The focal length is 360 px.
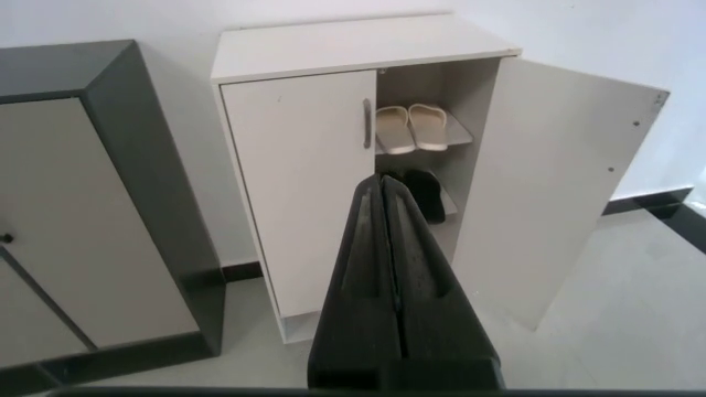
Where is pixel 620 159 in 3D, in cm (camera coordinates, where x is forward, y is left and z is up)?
(60.0, -45.2, 7.8)

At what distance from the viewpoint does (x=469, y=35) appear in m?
0.74

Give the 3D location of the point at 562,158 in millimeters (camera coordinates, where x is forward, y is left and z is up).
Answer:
(678, -400, 89)

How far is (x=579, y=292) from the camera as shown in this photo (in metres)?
1.27

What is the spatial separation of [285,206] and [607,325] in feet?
3.69

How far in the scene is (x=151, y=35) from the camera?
81.1cm

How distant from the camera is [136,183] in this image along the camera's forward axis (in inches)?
28.31

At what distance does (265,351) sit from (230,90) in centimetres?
83.3

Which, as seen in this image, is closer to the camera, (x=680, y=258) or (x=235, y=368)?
(x=235, y=368)

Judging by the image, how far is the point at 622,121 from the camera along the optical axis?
58.0 cm

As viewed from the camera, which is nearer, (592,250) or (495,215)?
(495,215)

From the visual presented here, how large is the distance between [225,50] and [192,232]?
20.59 inches

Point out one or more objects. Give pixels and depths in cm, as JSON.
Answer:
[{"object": "slippers", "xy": [429, 133], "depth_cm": 85.2}]

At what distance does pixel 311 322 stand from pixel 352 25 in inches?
34.25

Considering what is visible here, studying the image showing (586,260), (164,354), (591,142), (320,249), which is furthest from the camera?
(586,260)

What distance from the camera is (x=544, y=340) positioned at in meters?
1.15

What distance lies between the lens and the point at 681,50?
1.11 metres

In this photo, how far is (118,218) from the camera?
2.402 feet
